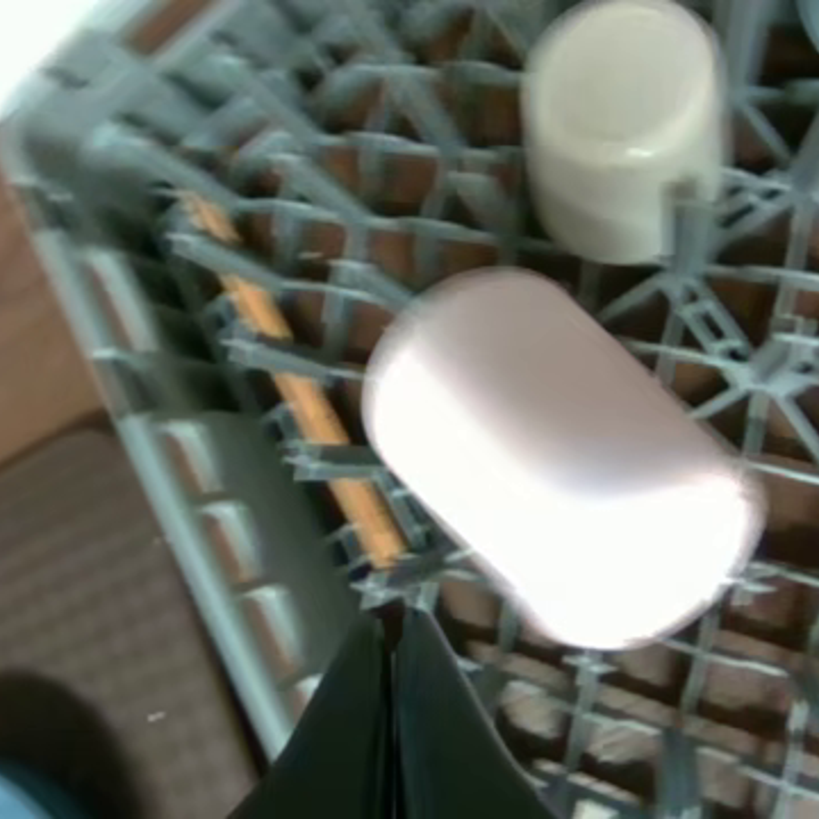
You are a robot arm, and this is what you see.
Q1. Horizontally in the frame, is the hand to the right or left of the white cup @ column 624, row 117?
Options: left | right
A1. left

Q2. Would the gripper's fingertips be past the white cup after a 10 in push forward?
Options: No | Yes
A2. Yes

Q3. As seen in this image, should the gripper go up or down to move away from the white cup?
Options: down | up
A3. down

